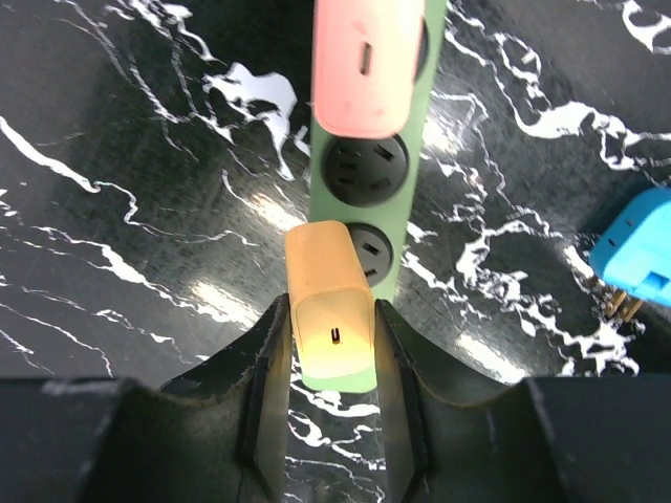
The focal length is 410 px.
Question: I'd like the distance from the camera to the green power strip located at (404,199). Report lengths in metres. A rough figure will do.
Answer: 0.18 metres

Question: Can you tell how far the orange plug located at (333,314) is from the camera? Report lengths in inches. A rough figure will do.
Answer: 5 inches

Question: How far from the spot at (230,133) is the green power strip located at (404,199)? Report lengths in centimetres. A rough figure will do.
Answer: 9 centimetres

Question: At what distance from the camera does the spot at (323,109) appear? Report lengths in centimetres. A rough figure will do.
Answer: 12 centimetres

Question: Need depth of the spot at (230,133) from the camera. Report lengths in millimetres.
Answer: 192 millimetres

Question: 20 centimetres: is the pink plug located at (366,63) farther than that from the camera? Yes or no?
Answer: no

